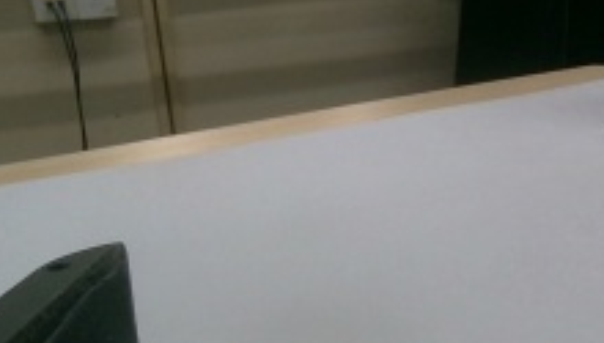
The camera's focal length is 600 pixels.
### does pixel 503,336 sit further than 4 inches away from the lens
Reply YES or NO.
YES

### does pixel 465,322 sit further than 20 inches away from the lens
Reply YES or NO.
NO

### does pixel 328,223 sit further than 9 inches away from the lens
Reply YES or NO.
YES

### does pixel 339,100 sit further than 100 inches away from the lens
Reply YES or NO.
NO

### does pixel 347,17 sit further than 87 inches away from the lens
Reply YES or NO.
NO

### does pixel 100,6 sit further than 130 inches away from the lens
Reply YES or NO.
NO

